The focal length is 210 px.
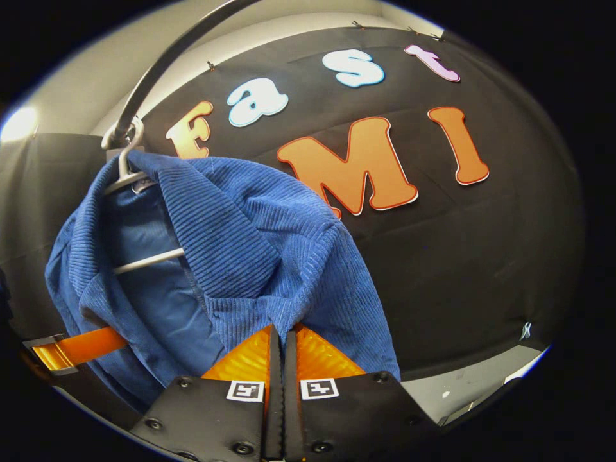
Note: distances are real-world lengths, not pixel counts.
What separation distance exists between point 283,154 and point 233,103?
1.036 feet

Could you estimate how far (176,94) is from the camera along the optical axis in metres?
0.580

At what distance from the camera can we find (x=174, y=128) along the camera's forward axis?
2.003 feet

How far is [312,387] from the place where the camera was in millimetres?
60

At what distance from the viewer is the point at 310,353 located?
0.096m

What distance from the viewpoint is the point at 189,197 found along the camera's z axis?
130 mm

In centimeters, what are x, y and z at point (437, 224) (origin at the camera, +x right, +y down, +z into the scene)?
(40.7, -2.6, 55.1)

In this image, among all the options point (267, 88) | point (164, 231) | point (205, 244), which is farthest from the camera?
point (267, 88)

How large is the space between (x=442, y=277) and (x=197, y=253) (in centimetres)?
72.3

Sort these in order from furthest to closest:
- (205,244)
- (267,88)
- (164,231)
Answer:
(267,88) → (164,231) → (205,244)

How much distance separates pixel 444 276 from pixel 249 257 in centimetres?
68.9

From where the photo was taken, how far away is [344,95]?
52.0 centimetres

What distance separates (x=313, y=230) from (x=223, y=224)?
0.212 feet

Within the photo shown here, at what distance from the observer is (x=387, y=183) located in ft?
1.814

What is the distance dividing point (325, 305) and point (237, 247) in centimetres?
8.0

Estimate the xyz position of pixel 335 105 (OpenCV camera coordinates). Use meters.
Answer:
(0.103, -0.441, 0.531)

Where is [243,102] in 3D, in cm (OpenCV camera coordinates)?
(-20.4, -51.3, 56.7)

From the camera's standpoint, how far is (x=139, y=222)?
150 millimetres

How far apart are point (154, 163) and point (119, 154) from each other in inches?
2.76

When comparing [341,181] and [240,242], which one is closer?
[240,242]

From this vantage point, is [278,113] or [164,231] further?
[278,113]

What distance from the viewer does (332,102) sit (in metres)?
0.531
